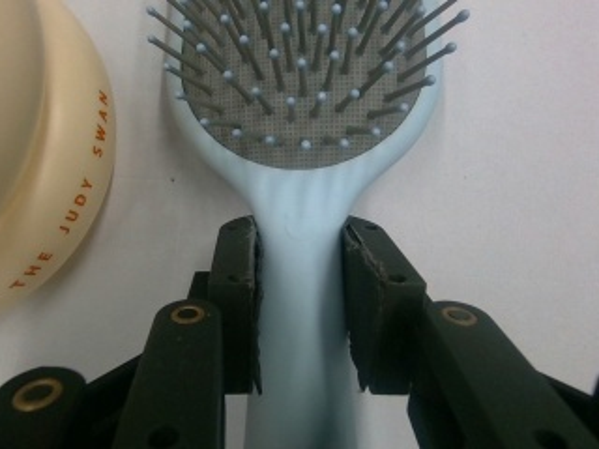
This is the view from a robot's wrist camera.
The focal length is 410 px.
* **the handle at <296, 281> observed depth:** 0.078 m
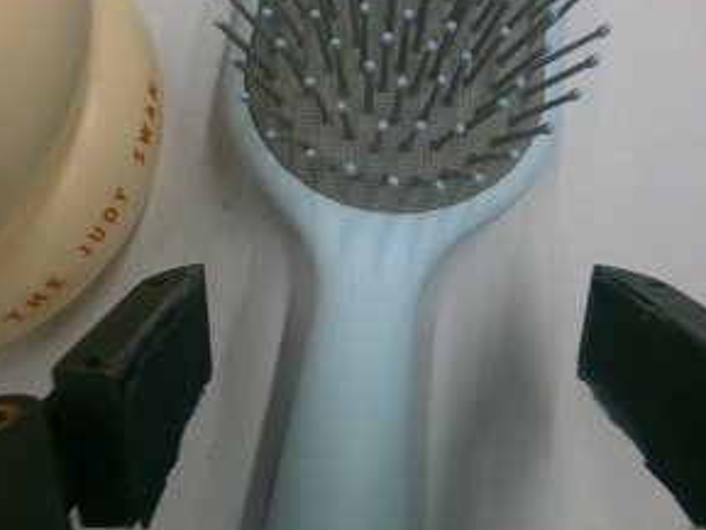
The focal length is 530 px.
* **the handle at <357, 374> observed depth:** 0.095 m
